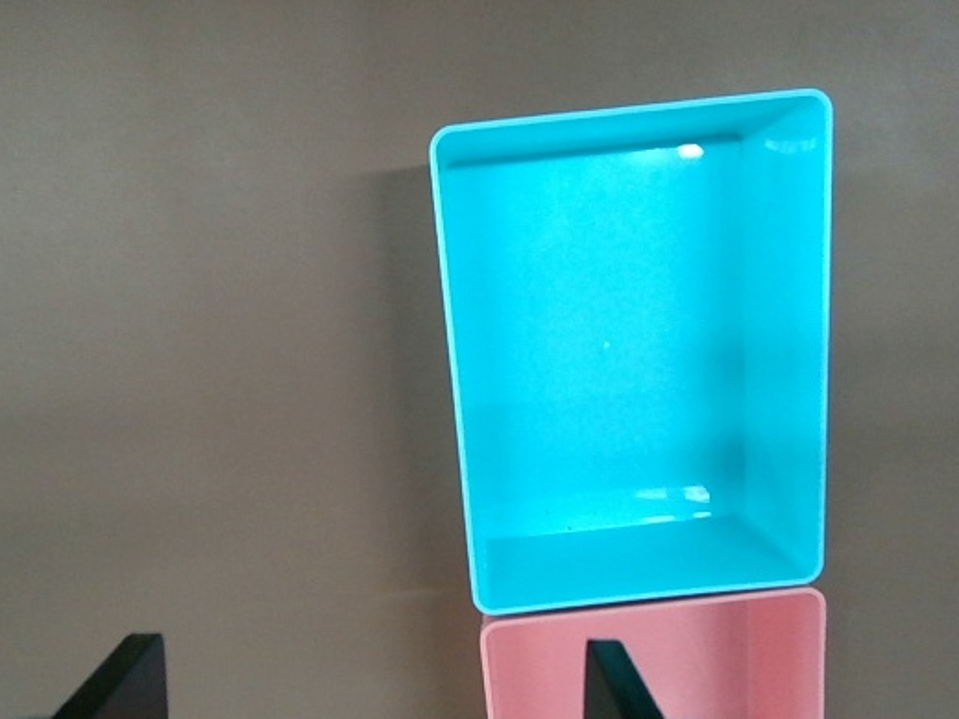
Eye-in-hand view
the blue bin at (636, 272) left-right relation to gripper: Right.
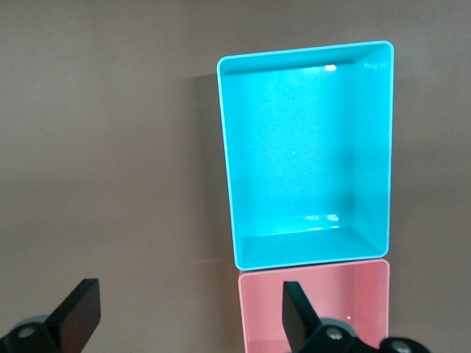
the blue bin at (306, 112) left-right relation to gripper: Right.
